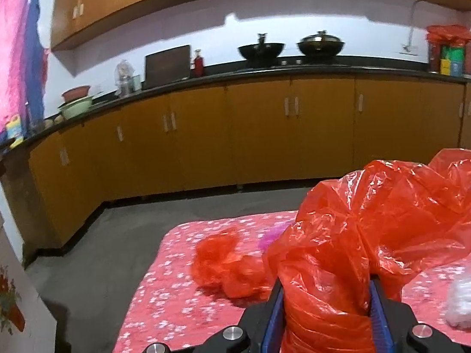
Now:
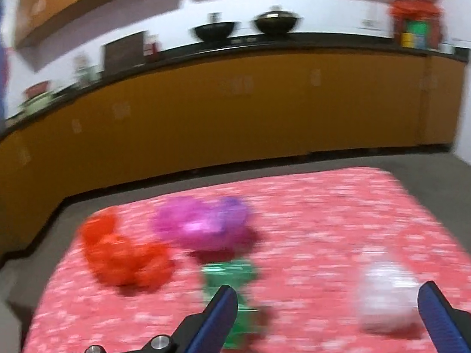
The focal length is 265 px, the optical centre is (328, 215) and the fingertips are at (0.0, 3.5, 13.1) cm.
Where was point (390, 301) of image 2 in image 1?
out of view
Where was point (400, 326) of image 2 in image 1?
out of view
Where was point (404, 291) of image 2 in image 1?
out of view
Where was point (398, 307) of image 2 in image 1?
out of view
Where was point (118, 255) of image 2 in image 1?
[245, 272]
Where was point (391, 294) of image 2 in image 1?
out of view
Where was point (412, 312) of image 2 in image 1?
out of view
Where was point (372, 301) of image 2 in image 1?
[465, 305]
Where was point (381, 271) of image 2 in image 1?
[468, 284]
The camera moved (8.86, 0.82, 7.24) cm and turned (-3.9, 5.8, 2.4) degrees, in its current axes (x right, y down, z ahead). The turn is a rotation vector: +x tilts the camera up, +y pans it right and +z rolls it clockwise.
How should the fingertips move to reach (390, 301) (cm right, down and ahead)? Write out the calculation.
Same point in image 1: out of view, so can't triangulate
Depth by eye ≈ 18.2 cm
Right of the camera ≈ 4.5 cm
Down from the camera ≈ 6.3 cm
Offset = (right, down, depth) - fingertips = (4.5, 6.3, 18.2) - (0.0, 3.5, 13.1) = (4.5, 2.8, 5.1) cm
Would closing now pinch that exact spot? no
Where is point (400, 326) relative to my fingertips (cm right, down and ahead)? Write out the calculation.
Same point in image 1: out of view, so can't triangulate
Depth by eye ≈ 19.4 cm
Right of the camera ≈ 5.8 cm
Down from the camera ≈ 8.9 cm
Offset = (right, down, depth) - fingertips = (5.8, 8.9, 19.4) - (0.0, 3.5, 13.1) = (5.8, 5.4, 6.3) cm
Would closing now pinch that exact spot? no
